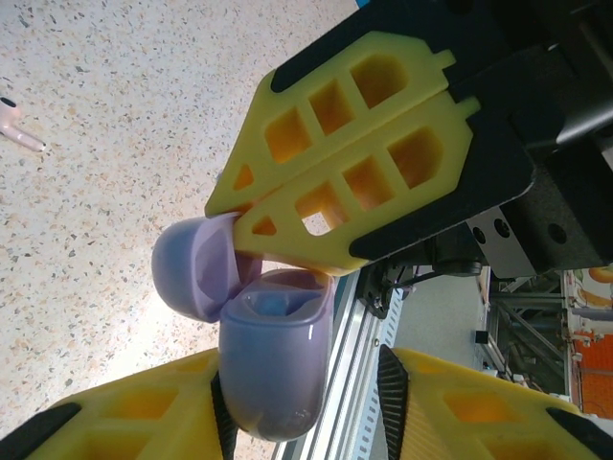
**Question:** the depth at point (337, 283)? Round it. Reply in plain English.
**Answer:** From the viewpoint of this photo, point (337, 283) is 0.41 metres away.

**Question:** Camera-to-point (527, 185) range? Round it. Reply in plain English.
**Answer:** Measured from the camera, point (527, 185) is 0.07 metres away.

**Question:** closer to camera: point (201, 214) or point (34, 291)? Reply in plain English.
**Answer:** Looking at point (201, 214) and point (34, 291), the camera sits closer to point (34, 291).

